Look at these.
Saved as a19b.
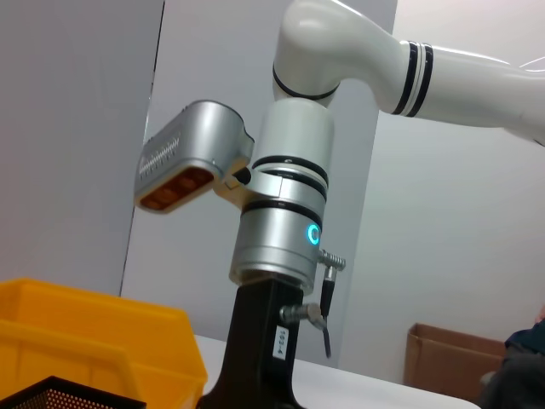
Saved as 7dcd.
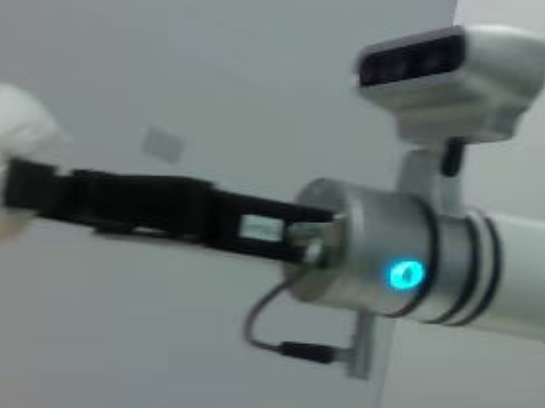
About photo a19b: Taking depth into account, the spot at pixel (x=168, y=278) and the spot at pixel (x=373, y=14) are fifty-eight centimetres apart.
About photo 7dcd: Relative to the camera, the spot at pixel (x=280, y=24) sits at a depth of ninety-one centimetres.
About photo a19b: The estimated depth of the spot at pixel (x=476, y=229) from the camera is two hundred fifty-two centimetres.
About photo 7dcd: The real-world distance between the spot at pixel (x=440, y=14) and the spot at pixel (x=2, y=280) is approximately thirty-nine centimetres.
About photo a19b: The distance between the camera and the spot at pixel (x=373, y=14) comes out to eighty-nine centimetres.
